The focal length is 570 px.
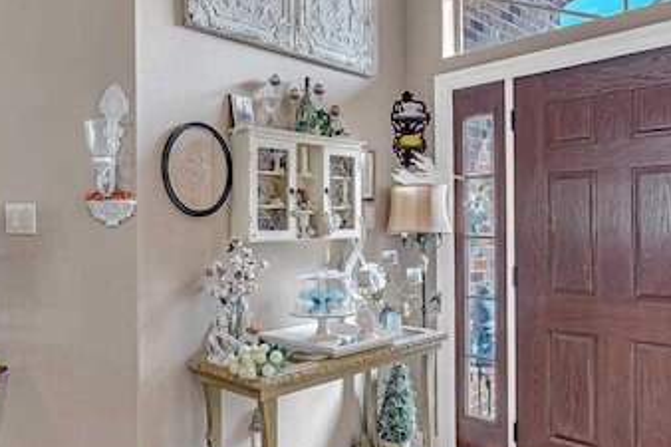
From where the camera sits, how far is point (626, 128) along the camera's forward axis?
282 cm

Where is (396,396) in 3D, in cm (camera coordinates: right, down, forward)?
(30, 92, 310)

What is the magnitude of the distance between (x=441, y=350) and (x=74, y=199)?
2.19 meters

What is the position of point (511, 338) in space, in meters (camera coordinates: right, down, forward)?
(0.91, 0.61, 3.17)

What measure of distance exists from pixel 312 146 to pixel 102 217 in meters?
1.06

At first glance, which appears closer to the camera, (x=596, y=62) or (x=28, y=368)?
(x=28, y=368)

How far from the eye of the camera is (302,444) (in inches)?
113

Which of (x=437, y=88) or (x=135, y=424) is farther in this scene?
(x=437, y=88)

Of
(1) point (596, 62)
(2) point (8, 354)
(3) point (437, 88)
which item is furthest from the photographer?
(3) point (437, 88)

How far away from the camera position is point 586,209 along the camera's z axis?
2.93m

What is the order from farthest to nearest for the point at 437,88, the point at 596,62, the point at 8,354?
the point at 437,88
the point at 596,62
the point at 8,354

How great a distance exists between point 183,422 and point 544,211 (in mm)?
2029

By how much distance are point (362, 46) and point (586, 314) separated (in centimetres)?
178

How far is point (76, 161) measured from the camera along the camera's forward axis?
83.8 inches

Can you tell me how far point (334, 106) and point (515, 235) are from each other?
117cm

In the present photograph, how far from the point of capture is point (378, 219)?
11.0 feet

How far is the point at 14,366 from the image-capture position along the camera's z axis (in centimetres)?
213

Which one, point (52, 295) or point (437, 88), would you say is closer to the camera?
point (52, 295)

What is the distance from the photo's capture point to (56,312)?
2.14m

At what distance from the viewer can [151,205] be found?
220 centimetres

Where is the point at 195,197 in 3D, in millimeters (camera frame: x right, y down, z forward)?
(-598, -108, 2369)

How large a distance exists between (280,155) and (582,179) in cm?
147

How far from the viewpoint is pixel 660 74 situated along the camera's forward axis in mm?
2726
